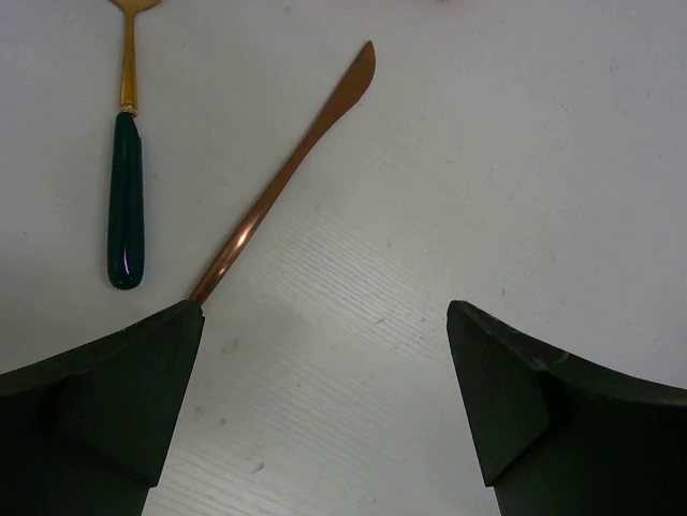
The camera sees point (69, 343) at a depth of 187 millimeters.
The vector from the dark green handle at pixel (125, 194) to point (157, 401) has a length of 116 millimeters.
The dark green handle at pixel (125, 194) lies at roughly 191 millimeters from the camera.
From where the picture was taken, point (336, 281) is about 236 millimeters away.
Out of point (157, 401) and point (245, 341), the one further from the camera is point (245, 341).
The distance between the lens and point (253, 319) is 218 millimeters.
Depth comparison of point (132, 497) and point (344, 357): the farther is point (344, 357).
